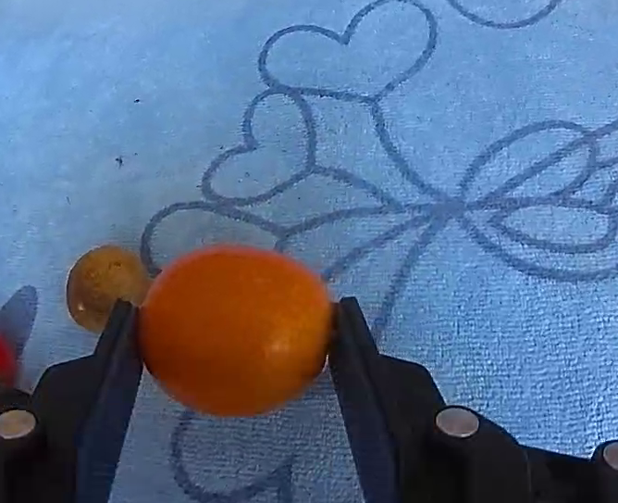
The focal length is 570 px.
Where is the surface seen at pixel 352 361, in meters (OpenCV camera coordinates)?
(0.008, 0.020, 0.102)

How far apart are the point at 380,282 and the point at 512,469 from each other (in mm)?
99

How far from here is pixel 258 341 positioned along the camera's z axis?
107 millimetres

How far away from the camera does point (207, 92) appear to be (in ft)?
0.751

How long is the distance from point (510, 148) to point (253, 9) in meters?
0.141

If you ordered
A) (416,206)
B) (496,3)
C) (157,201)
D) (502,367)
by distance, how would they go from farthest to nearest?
(496,3)
(157,201)
(416,206)
(502,367)

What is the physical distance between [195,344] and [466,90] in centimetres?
14.7

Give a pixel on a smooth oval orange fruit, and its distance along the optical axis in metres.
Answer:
(235, 332), 0.107 metres

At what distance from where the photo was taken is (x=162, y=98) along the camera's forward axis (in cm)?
23.2

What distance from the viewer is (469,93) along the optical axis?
202 millimetres

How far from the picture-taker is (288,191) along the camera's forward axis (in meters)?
0.194

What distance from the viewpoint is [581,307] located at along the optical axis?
15.1 centimetres

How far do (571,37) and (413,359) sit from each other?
0.149m

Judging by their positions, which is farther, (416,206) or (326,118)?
(326,118)

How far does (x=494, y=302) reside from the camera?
159 millimetres

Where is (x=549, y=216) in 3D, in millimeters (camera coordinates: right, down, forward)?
(76, -9, 170)

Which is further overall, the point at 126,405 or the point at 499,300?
the point at 499,300

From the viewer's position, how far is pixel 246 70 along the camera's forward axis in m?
0.231
